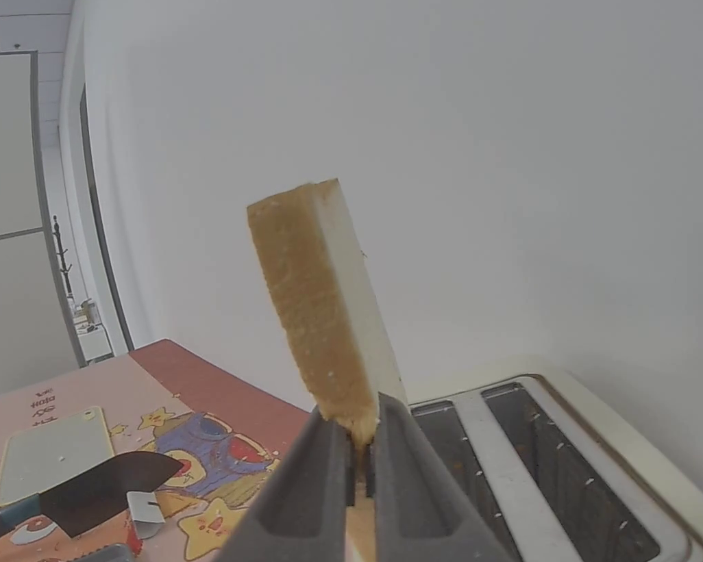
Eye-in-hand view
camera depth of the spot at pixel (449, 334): 30 cm
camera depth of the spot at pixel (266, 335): 55 cm
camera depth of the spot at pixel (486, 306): 27 cm
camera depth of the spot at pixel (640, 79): 15 cm
